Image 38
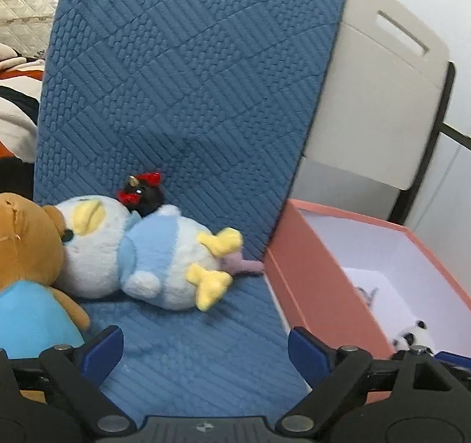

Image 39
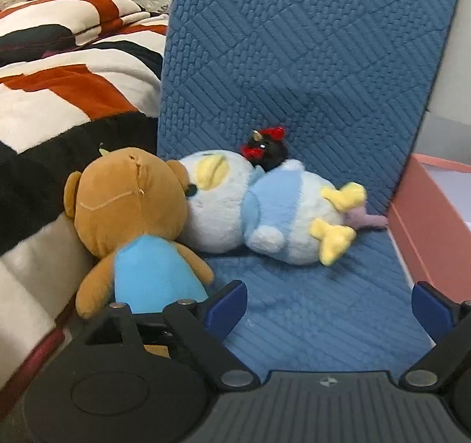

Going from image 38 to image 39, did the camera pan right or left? left
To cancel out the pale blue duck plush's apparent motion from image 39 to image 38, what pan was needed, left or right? left
